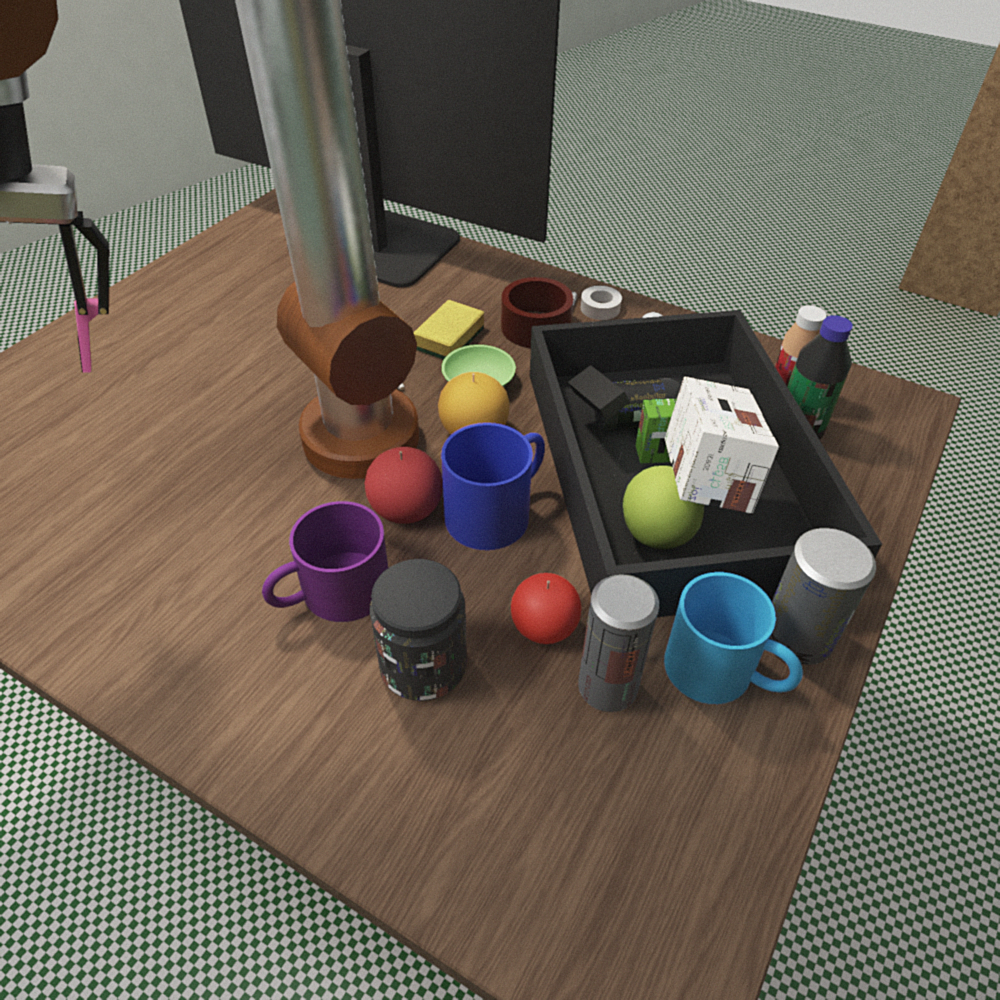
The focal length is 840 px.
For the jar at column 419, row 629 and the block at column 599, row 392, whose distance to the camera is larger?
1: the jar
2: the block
2
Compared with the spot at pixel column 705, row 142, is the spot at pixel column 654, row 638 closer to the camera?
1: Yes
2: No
1
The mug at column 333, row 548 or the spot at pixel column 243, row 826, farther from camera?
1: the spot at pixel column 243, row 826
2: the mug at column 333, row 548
2
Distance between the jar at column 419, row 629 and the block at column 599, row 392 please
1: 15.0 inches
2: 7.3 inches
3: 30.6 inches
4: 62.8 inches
1
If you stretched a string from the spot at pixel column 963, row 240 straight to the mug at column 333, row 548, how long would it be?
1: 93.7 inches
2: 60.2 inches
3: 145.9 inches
1
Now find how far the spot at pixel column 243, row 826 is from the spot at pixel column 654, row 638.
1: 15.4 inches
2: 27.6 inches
1
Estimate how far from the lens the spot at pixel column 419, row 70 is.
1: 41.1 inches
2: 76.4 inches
1
